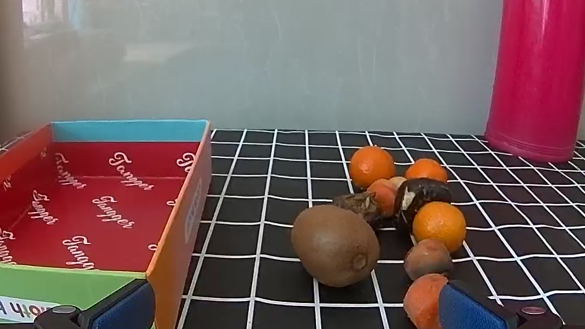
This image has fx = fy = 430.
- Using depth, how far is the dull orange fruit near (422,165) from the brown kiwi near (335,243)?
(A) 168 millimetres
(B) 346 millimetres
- A
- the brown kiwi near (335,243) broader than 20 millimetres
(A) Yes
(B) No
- A
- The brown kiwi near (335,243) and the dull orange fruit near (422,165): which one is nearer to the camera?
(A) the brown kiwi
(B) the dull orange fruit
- A
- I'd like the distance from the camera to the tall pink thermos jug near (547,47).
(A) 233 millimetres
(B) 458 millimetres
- B
